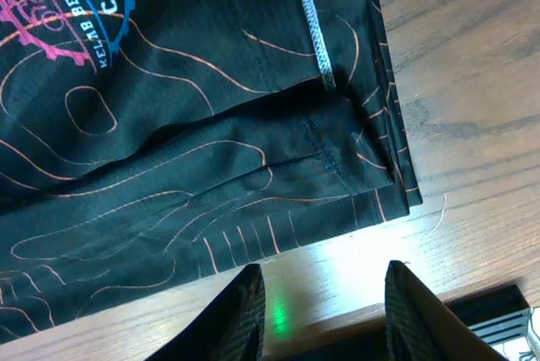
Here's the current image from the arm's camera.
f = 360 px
distance, fingertips to the navy garment at (173, 160): 3.1 in.
